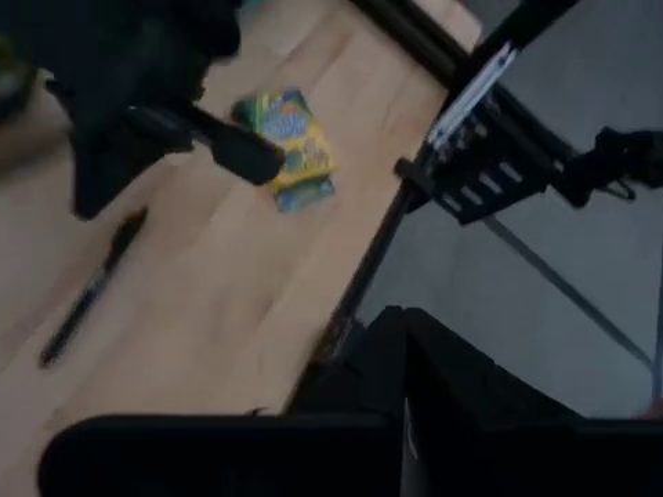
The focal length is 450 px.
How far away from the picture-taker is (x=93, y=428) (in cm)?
3.5

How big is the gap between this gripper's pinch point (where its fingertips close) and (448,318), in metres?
1.608

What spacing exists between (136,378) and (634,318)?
249.1cm

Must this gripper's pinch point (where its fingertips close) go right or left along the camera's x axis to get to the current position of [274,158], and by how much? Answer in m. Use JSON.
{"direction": "left", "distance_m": 0.051}

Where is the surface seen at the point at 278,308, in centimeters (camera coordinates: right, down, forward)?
(-4.9, 5.7, 42.7)

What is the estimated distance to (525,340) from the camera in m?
1.778

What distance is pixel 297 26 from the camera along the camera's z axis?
54.5 centimetres

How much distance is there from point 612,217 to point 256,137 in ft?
8.667

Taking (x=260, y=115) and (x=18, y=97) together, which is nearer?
(x=18, y=97)

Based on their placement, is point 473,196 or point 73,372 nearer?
point 73,372

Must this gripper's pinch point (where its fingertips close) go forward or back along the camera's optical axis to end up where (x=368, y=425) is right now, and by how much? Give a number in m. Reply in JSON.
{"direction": "back", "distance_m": 0.073}

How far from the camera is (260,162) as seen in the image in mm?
249

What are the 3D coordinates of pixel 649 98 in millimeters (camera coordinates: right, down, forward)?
(2216, -1046, 2929)

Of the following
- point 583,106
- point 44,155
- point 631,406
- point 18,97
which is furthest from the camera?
point 583,106

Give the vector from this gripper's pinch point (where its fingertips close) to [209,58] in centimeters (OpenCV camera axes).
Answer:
(-9.0, -13.2, 16.1)

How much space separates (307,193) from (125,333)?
21.6 cm

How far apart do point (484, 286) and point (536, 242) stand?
43.9cm

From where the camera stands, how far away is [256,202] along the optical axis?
449 millimetres

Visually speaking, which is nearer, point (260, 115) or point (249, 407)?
point (249, 407)

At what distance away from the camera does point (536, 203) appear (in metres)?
2.081

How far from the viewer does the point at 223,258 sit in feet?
1.371

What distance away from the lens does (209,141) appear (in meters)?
0.249

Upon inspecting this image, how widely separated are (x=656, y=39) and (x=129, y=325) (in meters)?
4.351

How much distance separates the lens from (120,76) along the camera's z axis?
0.671 feet

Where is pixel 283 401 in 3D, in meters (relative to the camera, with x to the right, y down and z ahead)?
(-0.042, 0.137, 0.403)

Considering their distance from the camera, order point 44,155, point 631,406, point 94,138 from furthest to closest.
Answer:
point 631,406 > point 44,155 > point 94,138

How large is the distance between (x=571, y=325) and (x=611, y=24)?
238.5 centimetres
